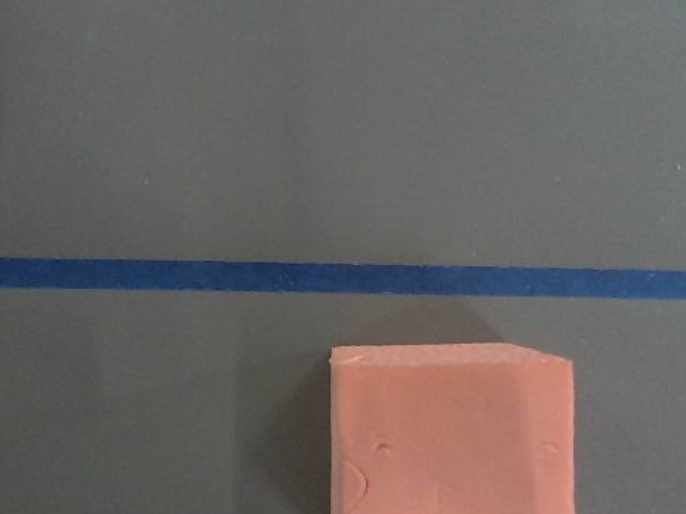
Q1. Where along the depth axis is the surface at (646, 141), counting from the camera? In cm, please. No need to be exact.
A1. 24 cm

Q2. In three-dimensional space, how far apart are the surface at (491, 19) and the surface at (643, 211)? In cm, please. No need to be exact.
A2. 9 cm

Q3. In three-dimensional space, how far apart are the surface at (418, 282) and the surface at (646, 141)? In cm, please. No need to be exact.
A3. 9 cm

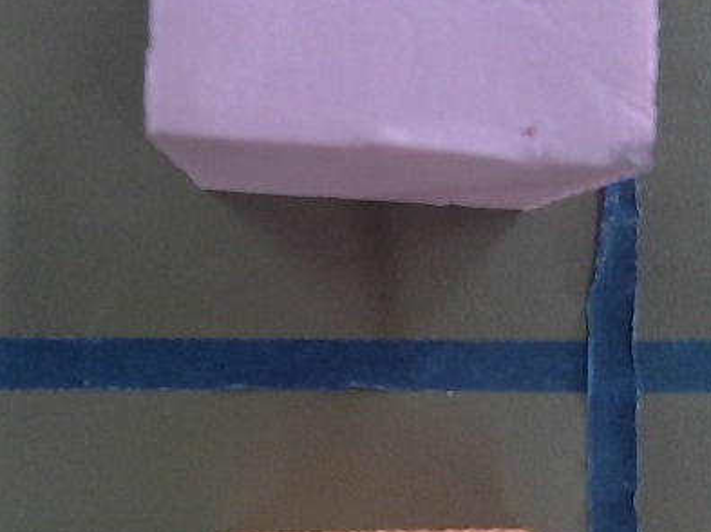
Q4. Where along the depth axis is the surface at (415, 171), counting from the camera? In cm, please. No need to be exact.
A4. 12 cm

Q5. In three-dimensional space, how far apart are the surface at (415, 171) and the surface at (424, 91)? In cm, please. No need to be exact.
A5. 2 cm

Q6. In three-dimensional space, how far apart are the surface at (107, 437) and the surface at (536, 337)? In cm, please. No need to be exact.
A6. 8 cm

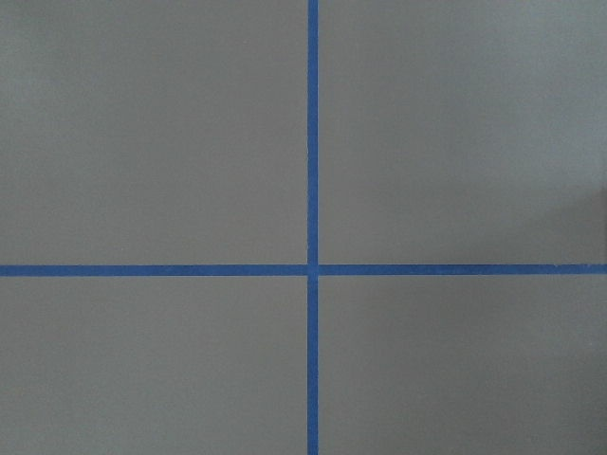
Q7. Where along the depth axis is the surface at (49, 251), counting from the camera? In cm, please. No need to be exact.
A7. 40 cm

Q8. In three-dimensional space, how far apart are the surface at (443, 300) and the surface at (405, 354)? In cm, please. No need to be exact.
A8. 6 cm

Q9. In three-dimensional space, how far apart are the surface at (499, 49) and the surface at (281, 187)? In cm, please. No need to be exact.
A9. 26 cm

